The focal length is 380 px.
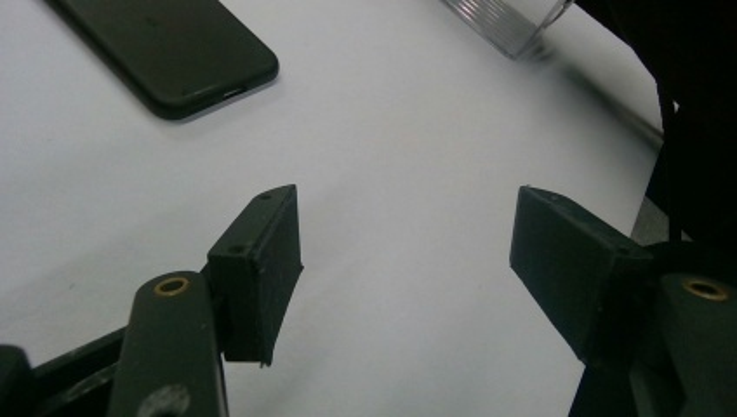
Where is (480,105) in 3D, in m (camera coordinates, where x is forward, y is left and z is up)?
(0.286, -0.085, 0.079)

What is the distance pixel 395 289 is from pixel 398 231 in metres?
0.032

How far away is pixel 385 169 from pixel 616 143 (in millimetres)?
243

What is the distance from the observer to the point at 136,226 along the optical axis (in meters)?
0.153

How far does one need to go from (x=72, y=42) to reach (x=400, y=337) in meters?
0.214

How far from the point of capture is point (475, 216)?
226 millimetres

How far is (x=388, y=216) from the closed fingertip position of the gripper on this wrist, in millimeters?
91

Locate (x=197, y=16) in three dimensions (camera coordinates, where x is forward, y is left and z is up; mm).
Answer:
(210, 96, 108)

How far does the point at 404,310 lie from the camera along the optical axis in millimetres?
178

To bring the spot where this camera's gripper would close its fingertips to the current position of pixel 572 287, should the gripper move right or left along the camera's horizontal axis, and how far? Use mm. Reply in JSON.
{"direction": "right", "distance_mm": 33}

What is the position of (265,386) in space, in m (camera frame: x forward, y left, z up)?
(0.142, 0.039, -0.067)

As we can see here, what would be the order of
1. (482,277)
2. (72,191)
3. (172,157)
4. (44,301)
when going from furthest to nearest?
1. (482,277)
2. (172,157)
3. (72,191)
4. (44,301)

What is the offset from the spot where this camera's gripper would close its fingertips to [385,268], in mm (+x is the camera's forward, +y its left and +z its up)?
(75, 2, -27)

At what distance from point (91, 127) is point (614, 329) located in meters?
0.204

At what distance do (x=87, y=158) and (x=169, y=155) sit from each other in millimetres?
31

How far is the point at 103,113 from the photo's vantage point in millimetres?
172

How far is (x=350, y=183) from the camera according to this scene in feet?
0.670

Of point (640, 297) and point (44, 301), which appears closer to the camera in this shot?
point (640, 297)

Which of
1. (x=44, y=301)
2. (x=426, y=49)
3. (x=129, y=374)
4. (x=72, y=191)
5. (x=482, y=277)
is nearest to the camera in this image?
(x=129, y=374)

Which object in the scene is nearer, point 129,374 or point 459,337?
point 129,374

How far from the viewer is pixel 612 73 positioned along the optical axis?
405 millimetres

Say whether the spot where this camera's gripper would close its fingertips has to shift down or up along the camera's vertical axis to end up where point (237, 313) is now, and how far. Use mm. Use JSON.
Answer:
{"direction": "down", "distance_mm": 18}

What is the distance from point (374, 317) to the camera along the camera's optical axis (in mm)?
172

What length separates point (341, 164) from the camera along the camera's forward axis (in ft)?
0.683

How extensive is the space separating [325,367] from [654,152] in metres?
0.367

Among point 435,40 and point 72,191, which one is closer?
point 72,191

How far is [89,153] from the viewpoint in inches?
6.32
